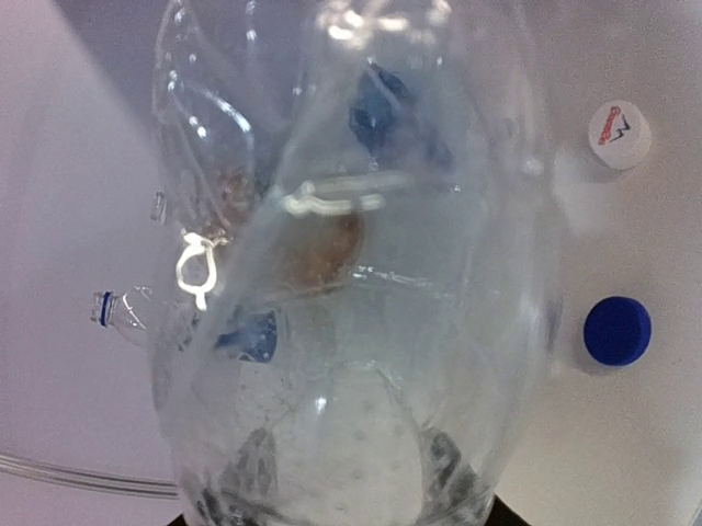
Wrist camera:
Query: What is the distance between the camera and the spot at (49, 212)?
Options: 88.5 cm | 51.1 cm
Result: 51.1 cm
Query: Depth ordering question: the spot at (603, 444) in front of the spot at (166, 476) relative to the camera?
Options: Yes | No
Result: Yes
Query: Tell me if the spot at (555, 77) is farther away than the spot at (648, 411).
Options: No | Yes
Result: Yes
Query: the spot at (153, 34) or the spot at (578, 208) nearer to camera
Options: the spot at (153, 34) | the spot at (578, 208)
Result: the spot at (578, 208)
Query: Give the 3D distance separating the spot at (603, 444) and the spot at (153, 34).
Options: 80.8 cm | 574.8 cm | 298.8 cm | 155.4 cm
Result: 80.8 cm
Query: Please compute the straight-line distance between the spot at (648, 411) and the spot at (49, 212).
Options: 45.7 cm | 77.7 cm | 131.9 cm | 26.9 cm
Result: 77.7 cm
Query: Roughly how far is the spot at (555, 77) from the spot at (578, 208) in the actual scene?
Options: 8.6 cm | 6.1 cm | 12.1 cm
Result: 8.6 cm
